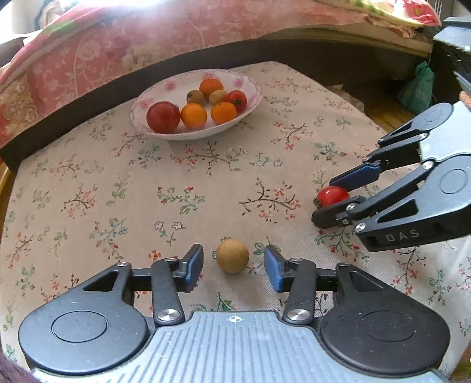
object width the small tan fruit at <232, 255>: 1 in
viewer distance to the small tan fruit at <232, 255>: 6 in
